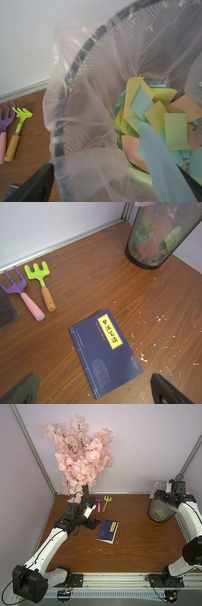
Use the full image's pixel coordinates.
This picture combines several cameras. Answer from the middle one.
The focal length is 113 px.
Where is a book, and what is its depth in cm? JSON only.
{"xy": [106, 354], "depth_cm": 30.9}
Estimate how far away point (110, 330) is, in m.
0.34
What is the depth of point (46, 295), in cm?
34.8
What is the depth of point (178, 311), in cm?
41.3
